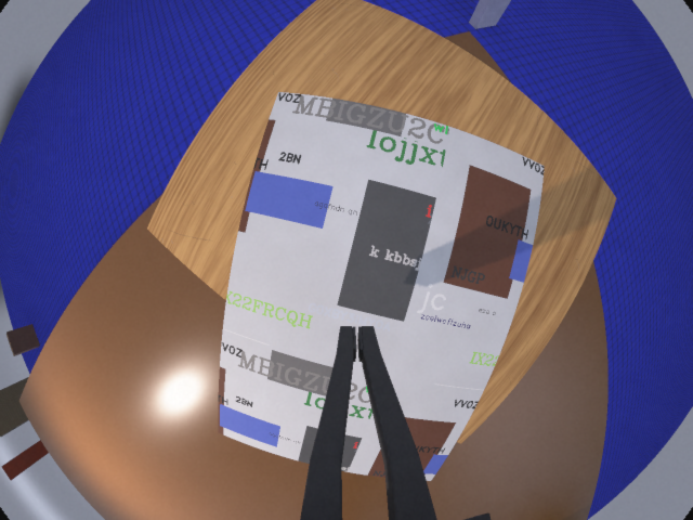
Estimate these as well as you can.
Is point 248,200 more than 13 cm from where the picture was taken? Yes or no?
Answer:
Yes.
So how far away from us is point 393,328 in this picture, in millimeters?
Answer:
Around 173 mm.
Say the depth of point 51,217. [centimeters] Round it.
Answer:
It's about 111 cm away.
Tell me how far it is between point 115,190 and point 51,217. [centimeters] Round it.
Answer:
102 cm or so.
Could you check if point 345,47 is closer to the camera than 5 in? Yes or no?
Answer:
No.
